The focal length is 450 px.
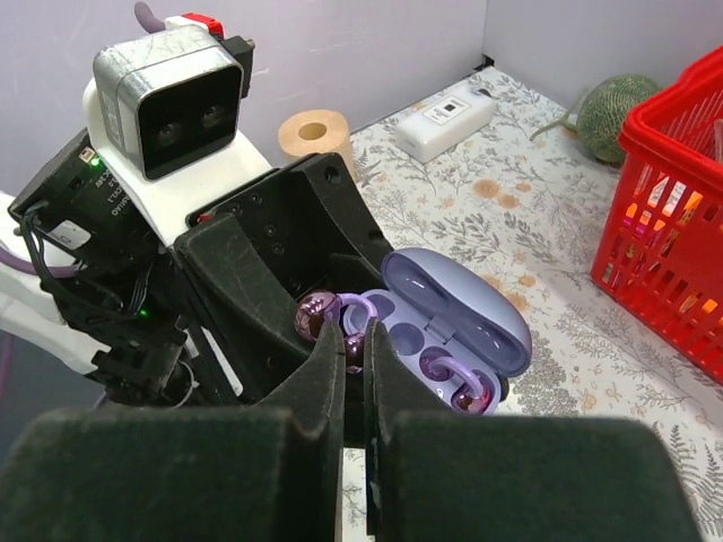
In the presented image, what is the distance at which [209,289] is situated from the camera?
0.517 ft

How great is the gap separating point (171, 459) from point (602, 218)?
0.701 meters

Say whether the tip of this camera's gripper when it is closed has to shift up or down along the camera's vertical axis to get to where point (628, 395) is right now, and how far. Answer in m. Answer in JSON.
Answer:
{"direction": "down", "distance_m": 0.113}

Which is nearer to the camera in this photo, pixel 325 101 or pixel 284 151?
pixel 284 151

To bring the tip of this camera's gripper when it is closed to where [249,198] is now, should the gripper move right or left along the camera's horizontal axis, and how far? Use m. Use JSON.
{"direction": "left", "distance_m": 0.043}

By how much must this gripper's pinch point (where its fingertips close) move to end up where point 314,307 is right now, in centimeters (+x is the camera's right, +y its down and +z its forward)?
(-1.5, -0.8, 0.5)

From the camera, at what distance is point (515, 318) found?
14.7 cm

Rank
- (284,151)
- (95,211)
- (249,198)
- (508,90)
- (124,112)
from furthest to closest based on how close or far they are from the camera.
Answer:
1. (508,90)
2. (284,151)
3. (95,211)
4. (249,198)
5. (124,112)

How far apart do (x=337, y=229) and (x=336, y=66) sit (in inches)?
25.29

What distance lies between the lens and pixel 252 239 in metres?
0.176

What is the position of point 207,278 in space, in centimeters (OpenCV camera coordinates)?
(-5.2, 0.1, 14.9)

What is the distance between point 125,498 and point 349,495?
47.3 cm

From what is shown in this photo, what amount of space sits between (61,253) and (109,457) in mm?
279

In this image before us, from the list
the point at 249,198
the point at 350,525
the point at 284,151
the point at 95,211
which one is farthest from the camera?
the point at 284,151

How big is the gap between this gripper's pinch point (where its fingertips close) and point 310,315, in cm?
1.8

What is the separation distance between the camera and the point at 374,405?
8.2 centimetres

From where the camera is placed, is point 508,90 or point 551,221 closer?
point 551,221

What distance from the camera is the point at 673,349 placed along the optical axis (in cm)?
50.9

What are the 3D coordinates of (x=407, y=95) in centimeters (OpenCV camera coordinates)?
(8.9, -35.3, 86.4)

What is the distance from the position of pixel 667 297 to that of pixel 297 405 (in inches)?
20.06

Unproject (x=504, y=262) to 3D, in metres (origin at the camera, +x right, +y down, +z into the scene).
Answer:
(0.193, -0.018, 0.600)

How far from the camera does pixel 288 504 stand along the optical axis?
0.045m

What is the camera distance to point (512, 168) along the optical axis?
701mm

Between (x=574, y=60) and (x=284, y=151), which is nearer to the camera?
(x=284, y=151)

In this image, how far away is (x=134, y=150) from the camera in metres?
0.149

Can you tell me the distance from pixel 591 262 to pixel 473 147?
274 millimetres

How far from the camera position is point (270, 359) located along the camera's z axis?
0.587ft
